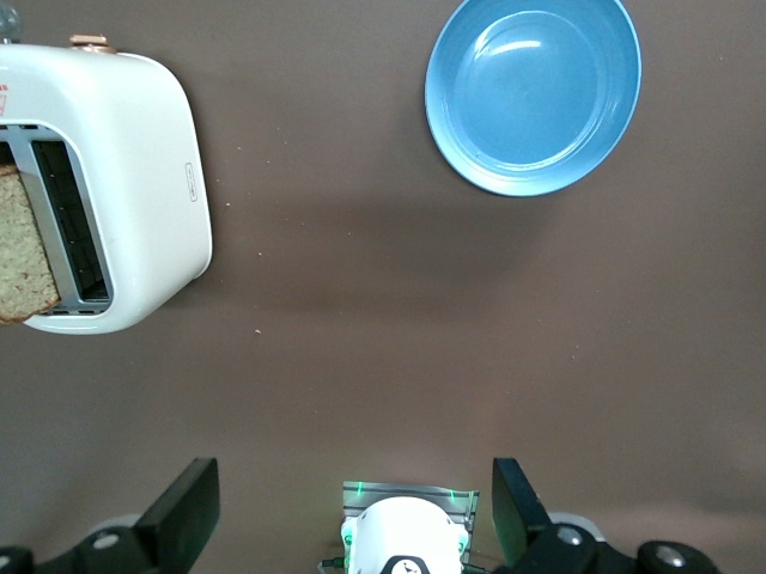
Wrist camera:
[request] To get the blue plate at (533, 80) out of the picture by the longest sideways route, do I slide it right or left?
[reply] left
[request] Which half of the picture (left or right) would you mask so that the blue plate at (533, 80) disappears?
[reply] right
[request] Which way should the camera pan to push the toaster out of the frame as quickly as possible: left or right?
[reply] right
